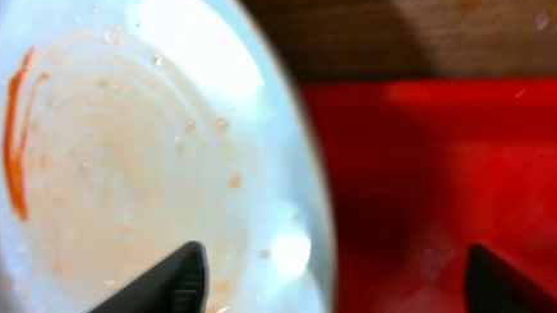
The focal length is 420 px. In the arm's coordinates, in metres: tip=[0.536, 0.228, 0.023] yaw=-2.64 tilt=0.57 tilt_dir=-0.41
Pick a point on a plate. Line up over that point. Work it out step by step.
Plate: at (87, 97)
Spot straight below the gripper: (367, 232)
Error right in the picture ≈ -0.095 m
Error up in the picture ≈ 0.039 m
Picture right, in the arm's axes = (cos(yaw), sin(yaw)) = (cos(-2.64), sin(-2.64)) = (-0.877, -0.481)
Picture up, in the arm's axes = (-sin(yaw), cos(yaw)) = (0.481, -0.877)
Move = error right × picture right + error up × picture up = -0.095 × (-0.877, -0.481) + 0.039 × (0.481, -0.877) = (0.102, 0.011) m
Goal = tip + move = (0.536, 0.228) + (0.102, 0.011) = (0.638, 0.239) m
Length of the move = √(0.102² + 0.011²) = 0.103 m
Lined up to begin with (within 0.02 m)? 0.103 ≥ 0.02, so no
